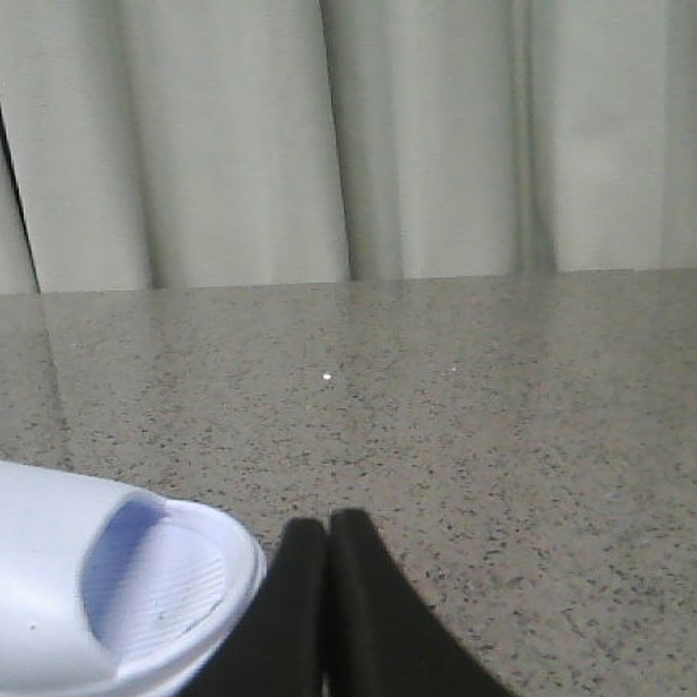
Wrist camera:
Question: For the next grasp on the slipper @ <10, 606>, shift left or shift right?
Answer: left

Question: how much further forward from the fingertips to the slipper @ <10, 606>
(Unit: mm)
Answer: 73

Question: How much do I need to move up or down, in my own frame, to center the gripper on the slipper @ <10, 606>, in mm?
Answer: 62 down

